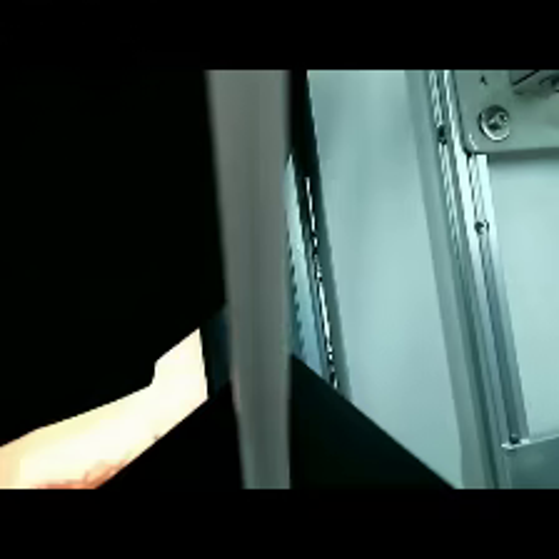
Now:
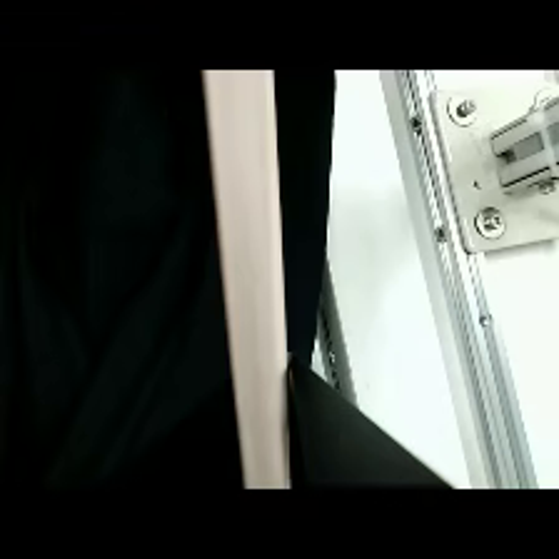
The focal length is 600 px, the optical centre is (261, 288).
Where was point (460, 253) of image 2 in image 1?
[460, 154]
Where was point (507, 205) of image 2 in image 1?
[516, 106]
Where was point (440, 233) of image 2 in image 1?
[440, 132]
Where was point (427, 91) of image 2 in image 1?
out of view
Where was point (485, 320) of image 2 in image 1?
[481, 227]
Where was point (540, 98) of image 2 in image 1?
out of view
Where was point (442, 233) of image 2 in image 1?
[443, 132]
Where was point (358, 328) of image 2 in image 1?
[341, 223]
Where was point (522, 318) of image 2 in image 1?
[523, 229]
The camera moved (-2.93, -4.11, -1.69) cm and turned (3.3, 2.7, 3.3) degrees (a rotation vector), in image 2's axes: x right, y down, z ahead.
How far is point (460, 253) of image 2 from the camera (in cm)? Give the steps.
Match in image 1: (460, 154)
Lens distortion: small
With the camera's turn undone = (460, 154) rotated by (-3.3, -2.7, -3.3) degrees = (420, 181)
Parallax in y = 181 - 253 = -72 px
Pixels from centre = 181 - 288 = -107 px
Depth = (focal length · move down - pixels from centre · move ahead) / parallax = (600 · (-4.11) - (-107) · (-1.69)) / (-72) = (-2466 - 180.83) / (-72) = -2646.83 / (-72) = 36.8 cm
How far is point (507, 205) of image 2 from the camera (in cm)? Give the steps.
Match in image 1: (516, 106)
Lens distortion: small
With the camera's turn undone = (516, 106) rotated by (-3.3, -2.7, -3.3) degrees = (470, 133)
Parallax in y = 133 - 205 = -72 px
Pixels from centre = 133 - 288 = -155 px
Depth = (focal length · move down - pixels from centre · move ahead) / parallax = (600 · (-4.11) - (-155) · (-1.69)) / (-72) = (-2466 - 261.95) / (-72) = -2727.95 / (-72) = 37.9 cm
